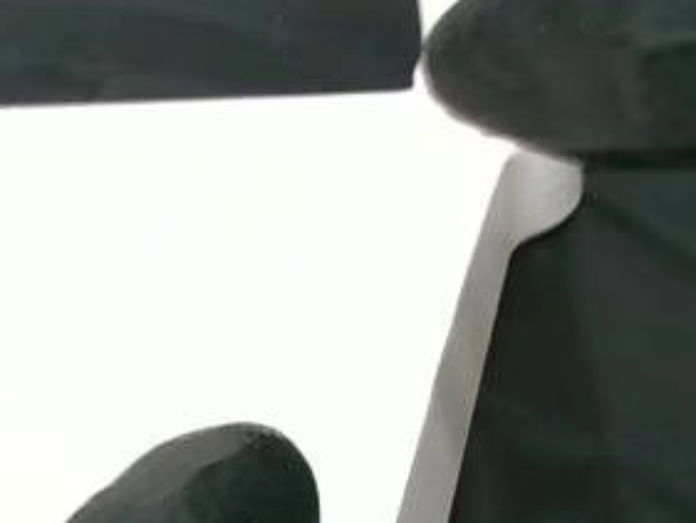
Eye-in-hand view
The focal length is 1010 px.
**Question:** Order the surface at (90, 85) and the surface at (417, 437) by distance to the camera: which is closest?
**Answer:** The surface at (417, 437)

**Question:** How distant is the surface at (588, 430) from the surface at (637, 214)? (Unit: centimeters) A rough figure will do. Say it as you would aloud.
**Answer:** Nine centimetres

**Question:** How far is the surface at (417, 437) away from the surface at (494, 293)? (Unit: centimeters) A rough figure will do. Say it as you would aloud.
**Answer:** Seven centimetres

